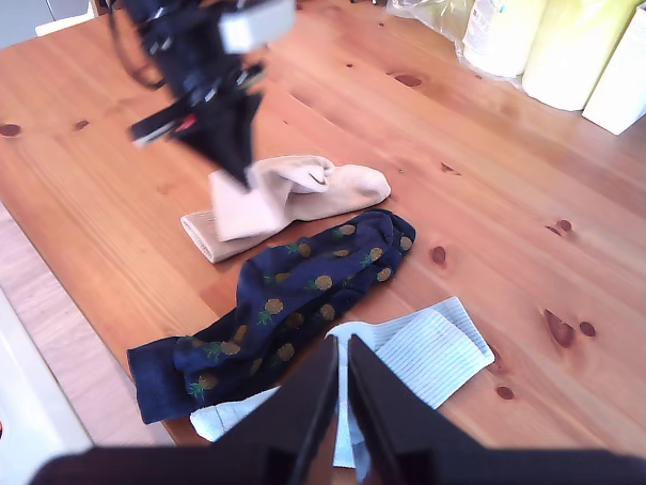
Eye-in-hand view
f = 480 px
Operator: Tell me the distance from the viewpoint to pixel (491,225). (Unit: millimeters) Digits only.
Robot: 518
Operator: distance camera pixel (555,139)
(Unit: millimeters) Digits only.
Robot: 617
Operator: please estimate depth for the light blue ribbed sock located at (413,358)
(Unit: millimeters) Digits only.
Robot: 400
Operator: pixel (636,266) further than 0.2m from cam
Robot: yes
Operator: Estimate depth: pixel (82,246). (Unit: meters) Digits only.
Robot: 0.494
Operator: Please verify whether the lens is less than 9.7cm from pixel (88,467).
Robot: yes
